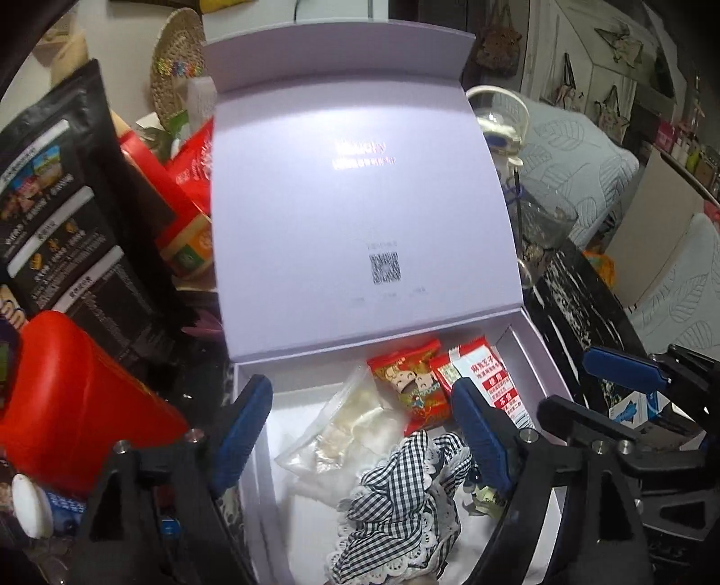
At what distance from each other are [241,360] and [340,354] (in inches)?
2.62

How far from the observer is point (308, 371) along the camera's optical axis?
189mm

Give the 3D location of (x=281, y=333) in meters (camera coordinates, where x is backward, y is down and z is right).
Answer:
(-0.170, 0.019, -0.049)

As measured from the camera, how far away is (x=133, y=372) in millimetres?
164

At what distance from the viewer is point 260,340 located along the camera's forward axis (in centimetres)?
16.9

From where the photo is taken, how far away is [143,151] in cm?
11.8

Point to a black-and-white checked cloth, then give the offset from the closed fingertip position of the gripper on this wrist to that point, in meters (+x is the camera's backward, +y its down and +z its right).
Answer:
(405, 494), offset (0.015, 0.063, 0.024)

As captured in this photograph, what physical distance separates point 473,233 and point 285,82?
196mm

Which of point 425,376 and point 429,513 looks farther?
point 425,376

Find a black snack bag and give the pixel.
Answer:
[54, 203]

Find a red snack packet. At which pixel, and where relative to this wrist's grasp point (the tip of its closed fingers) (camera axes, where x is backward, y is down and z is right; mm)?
[409, 387], offset (-45, 20, 34)

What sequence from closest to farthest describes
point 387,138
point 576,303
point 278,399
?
point 387,138 < point 278,399 < point 576,303

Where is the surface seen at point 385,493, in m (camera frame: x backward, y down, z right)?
(-0.119, 0.099, 0.014)

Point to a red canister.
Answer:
[67, 396]

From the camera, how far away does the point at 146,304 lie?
16.7cm

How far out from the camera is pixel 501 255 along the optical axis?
0.190 m

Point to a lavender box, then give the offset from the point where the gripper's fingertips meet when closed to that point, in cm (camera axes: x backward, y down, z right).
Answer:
(531, 342), offset (-5.5, -0.5, 13.7)

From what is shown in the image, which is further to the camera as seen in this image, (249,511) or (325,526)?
(325,526)

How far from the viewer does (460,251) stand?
0.185 m

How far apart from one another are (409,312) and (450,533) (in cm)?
14.0

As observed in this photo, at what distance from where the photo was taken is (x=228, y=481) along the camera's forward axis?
6.3 centimetres

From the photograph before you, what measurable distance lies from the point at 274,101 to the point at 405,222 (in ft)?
0.471

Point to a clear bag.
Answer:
(356, 427)
